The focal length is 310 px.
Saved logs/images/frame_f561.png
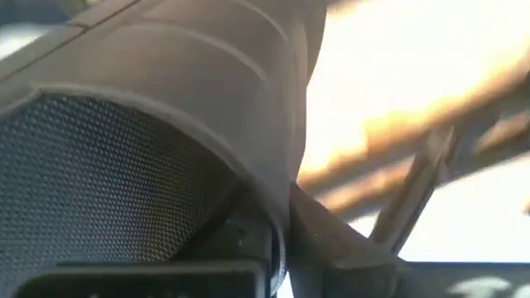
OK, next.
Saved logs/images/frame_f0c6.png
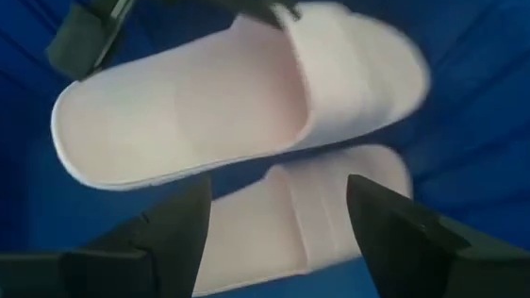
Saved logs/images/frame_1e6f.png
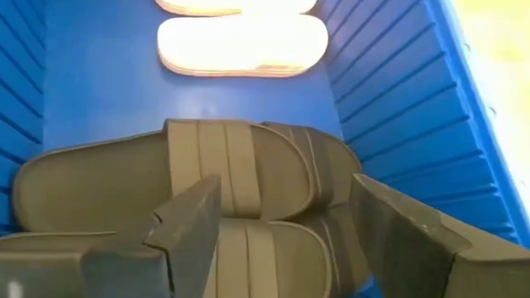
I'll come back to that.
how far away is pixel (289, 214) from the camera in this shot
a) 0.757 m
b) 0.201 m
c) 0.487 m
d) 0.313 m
d
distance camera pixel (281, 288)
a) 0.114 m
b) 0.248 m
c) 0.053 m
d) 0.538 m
b
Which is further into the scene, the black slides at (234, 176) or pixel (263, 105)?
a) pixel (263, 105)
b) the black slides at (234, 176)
a
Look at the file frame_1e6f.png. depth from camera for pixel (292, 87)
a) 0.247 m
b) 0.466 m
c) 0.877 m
b
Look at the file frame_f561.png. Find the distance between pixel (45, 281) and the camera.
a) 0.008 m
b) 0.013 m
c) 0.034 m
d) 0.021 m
c
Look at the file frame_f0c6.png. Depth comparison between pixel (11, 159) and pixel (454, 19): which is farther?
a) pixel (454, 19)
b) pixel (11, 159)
b
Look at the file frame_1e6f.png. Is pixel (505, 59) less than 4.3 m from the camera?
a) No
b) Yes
b
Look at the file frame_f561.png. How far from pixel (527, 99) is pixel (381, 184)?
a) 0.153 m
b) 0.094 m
a
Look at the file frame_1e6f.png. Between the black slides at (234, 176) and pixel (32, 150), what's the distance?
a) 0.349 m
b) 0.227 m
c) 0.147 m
b
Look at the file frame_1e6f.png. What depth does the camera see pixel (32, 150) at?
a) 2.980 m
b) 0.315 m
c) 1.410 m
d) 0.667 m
b
